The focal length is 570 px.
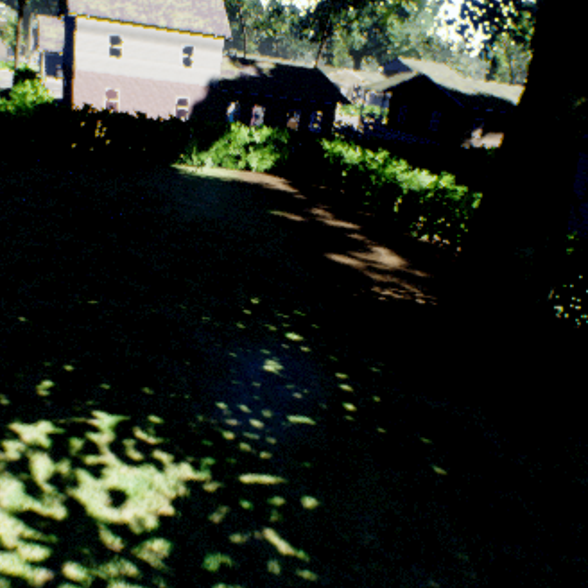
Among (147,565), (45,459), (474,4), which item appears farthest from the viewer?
(474,4)

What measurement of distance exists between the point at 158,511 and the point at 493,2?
49.3 feet

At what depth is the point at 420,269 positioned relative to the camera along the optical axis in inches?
744

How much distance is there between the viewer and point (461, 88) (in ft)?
174

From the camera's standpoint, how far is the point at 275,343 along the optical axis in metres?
12.1

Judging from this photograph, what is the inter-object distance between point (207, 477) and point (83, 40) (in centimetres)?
3624

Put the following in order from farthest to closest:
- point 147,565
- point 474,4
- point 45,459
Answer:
point 474,4 → point 45,459 → point 147,565

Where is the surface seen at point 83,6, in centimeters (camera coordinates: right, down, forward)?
(-1385, -1883, 3535)

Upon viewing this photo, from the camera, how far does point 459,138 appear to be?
52197 millimetres

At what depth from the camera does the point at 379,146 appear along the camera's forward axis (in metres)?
32.4

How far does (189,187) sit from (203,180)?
2.08m

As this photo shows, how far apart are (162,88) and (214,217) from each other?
23.0m

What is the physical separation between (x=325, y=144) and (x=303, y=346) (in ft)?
62.8

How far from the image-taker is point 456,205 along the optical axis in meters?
20.3

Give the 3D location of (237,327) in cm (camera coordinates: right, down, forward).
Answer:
(-130, 70, 1252)

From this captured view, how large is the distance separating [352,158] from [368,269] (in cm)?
1036

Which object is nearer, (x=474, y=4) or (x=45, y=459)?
(x=45, y=459)

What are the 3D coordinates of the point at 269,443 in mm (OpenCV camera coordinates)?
(-429, 2282, 8924)

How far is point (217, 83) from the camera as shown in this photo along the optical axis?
40.9 metres

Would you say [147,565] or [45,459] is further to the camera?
[45,459]

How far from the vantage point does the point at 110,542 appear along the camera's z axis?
6571 millimetres

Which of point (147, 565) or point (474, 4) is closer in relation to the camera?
point (147, 565)

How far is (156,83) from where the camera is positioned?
3897 centimetres
